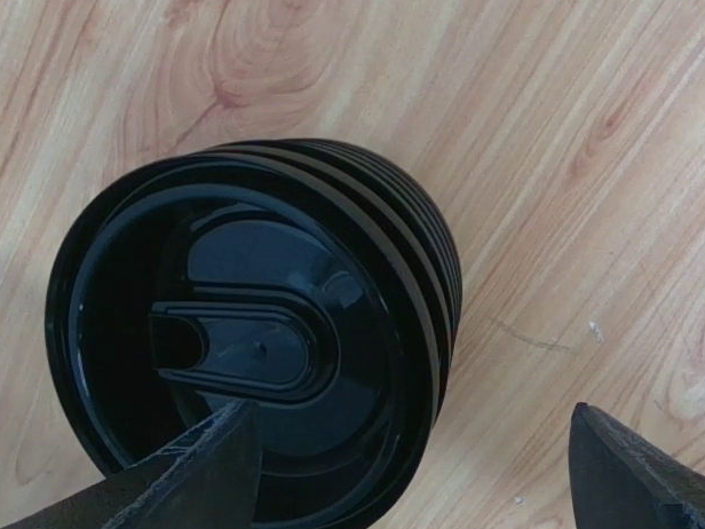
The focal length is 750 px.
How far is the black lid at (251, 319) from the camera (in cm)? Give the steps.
True span: about 8.7 cm
Edges: (76, 222), (433, 420)
Span in pixels = sqrt((433 - 76)^2 + (420 - 222)^2) = 408 px
Depth = focal length * true span / span in pixels = 750 * 8.7 / 408 = 16.0 cm
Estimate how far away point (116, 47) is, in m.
0.241
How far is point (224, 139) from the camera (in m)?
0.242
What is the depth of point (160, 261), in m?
0.169
